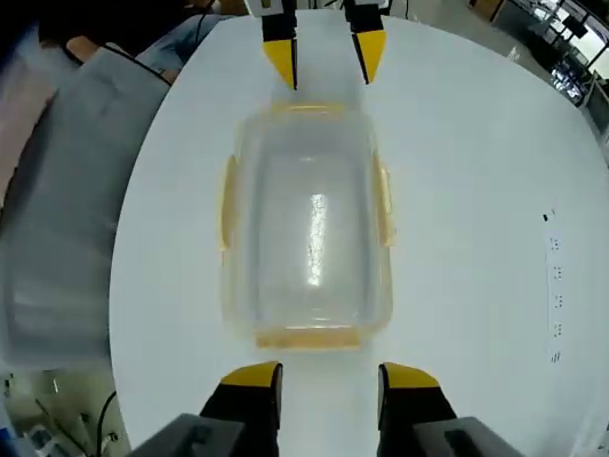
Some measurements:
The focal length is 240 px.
- range to point (182, 317): 210 millimetres.
- Euclidean point (250, 203)–point (179, 226): 84 millimetres.
- distance point (478, 243) to point (182, 317): 325 millimetres.
- point (344, 90) to point (246, 330) dist: 308 millimetres.
- point (344, 90) depth estimate: 282 millimetres.
